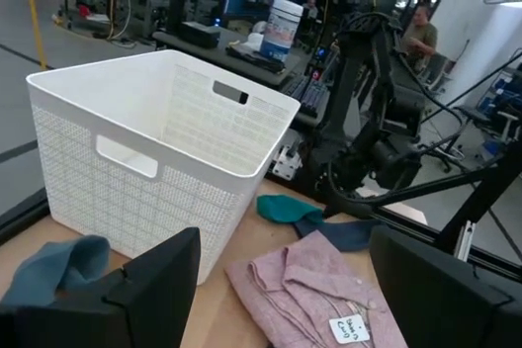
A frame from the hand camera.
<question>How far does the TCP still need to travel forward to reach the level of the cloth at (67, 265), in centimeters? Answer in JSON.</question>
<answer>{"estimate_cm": 24}</answer>
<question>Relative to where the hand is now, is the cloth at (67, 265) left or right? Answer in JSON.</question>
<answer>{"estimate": "left"}</answer>
